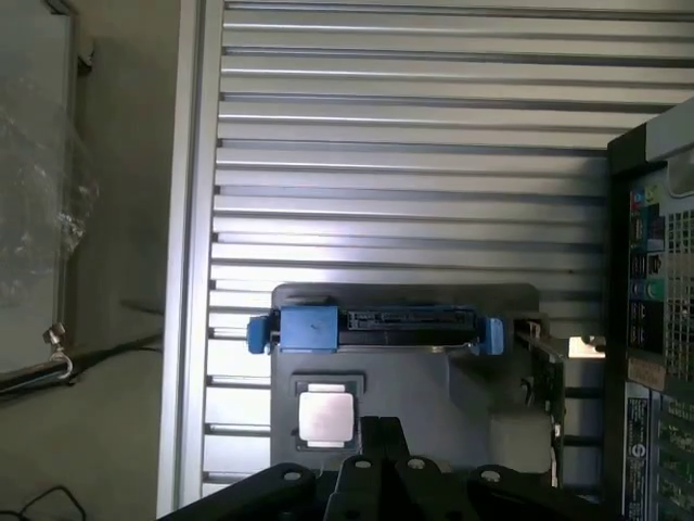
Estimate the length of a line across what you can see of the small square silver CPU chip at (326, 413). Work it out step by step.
Actual size ≈ 4.3 cm
Endpoints: (326, 392), (326, 447)
Apparent size = 447 - 392 = 55 px
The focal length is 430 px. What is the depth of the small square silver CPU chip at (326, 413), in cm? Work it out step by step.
Distance = focal length · actual size / apparent size = 430 · 4.3 / 55 = 33.6 cm
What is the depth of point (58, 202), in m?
1.081
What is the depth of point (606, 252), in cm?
34.4
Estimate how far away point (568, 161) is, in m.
0.351
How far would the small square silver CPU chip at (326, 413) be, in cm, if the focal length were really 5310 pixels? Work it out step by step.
Distance = focal length · actual size / apparent size = 5310 · 4.3 / 55 = 415.1 cm
